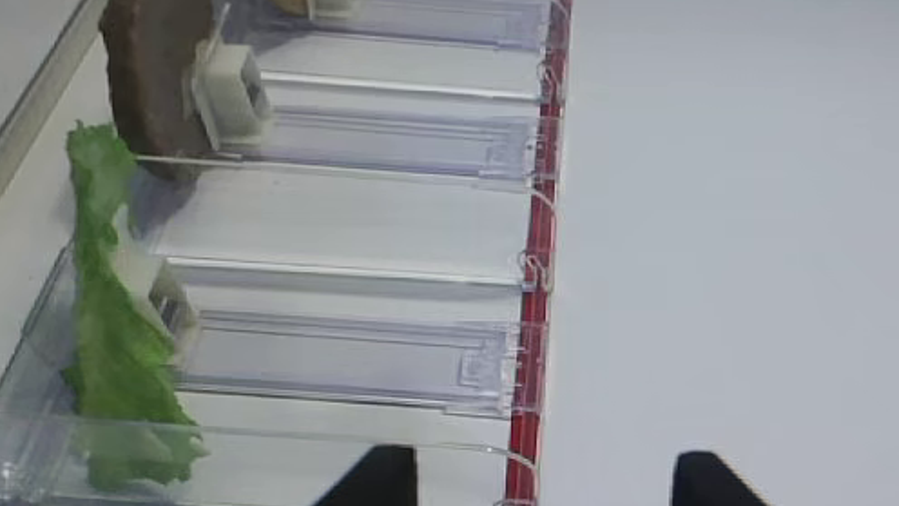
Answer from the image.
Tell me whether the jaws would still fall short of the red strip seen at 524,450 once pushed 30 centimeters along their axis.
no
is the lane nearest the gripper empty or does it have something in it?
It has a green lettuce leaf at its far end.
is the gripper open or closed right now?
It's open, with a clear gap between the two black fingertips.
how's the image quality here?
Evenly lit but a bit soft and low-res
